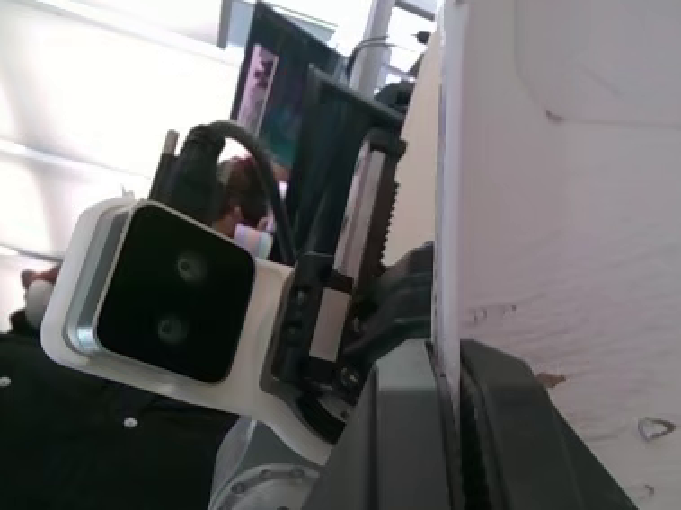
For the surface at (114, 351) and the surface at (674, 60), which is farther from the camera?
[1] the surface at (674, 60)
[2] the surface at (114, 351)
2
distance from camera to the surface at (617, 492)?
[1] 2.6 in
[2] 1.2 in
1
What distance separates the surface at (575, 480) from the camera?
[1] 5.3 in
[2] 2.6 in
2
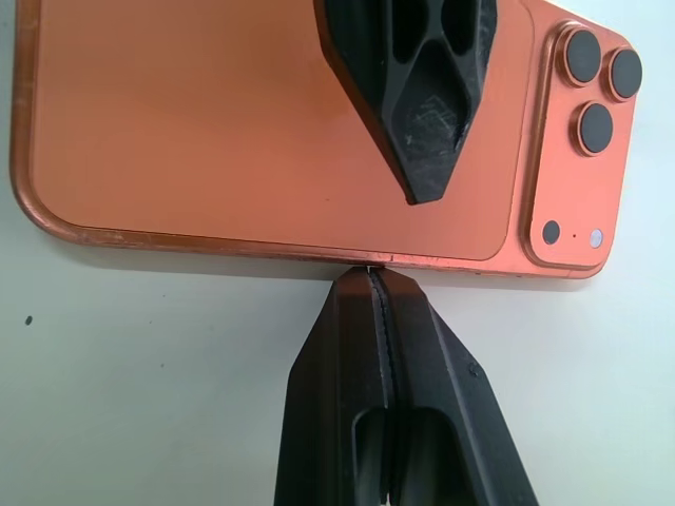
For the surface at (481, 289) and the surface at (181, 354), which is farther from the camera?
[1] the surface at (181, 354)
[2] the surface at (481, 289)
2
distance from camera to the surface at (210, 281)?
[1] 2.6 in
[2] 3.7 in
2
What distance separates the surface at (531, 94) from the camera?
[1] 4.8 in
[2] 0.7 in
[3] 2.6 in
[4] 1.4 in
1
